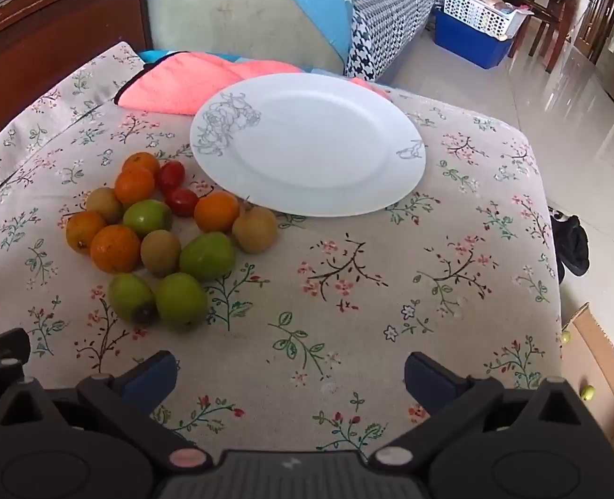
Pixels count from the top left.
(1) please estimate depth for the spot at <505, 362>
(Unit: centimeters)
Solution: 20.0 cm.
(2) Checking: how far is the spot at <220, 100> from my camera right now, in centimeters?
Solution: 31.0 cm.
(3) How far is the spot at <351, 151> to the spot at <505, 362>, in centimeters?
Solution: 21.0 cm.
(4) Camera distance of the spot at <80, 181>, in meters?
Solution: 0.261 m.
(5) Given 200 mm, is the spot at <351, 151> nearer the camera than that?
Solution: No.
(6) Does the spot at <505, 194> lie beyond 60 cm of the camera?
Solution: No.
